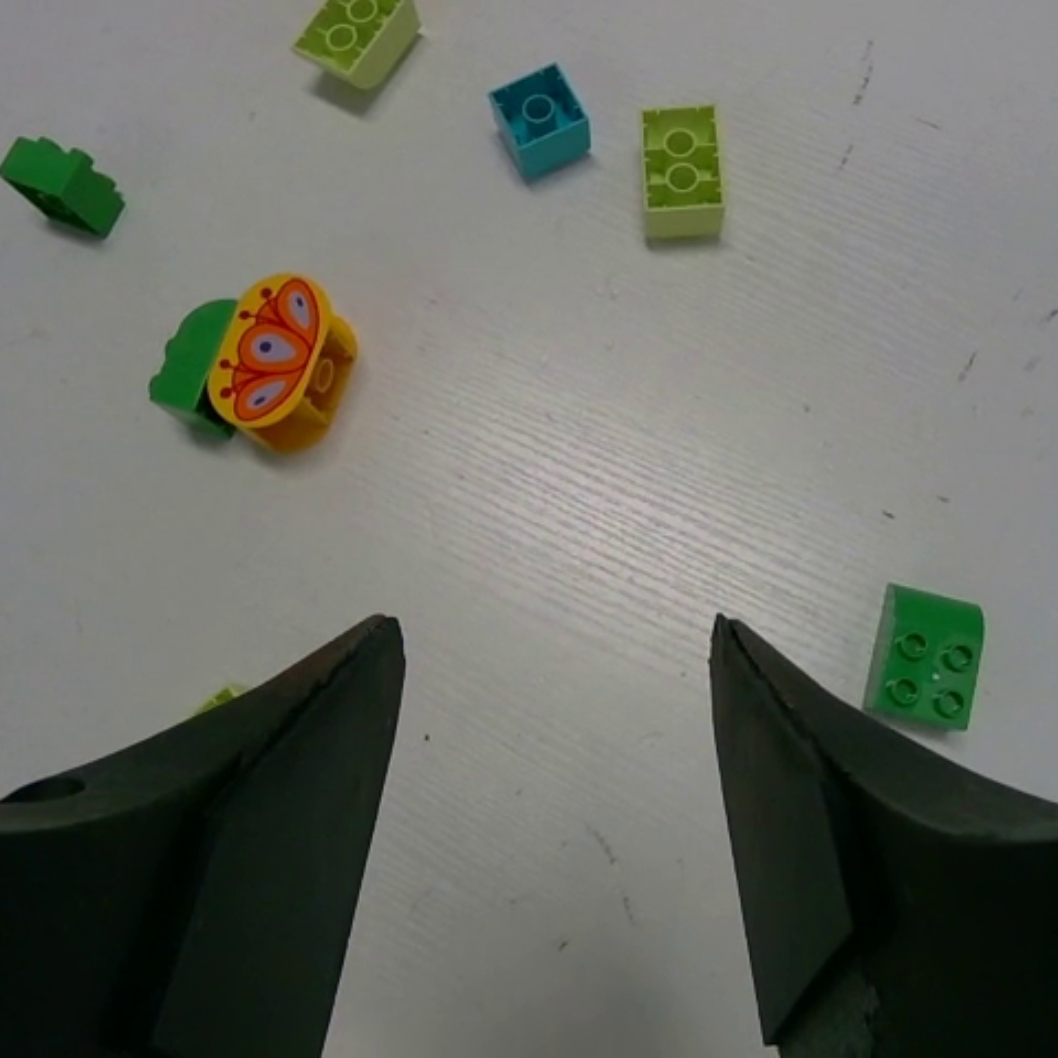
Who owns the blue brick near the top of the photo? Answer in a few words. Can't tell from the photo
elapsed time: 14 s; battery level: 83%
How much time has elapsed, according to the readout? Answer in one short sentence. The elapsed time is 14 seconds.
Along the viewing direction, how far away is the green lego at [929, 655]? 29.7 cm
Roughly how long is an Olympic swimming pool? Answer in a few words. 50 metres
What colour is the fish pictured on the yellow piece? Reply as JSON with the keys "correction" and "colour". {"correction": "The picture on the yellow piece is a butterfly, not a fish", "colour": "mostly orange"}
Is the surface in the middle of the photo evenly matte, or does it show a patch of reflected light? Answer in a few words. A patch of reflected light
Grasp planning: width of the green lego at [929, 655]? 3.4 cm
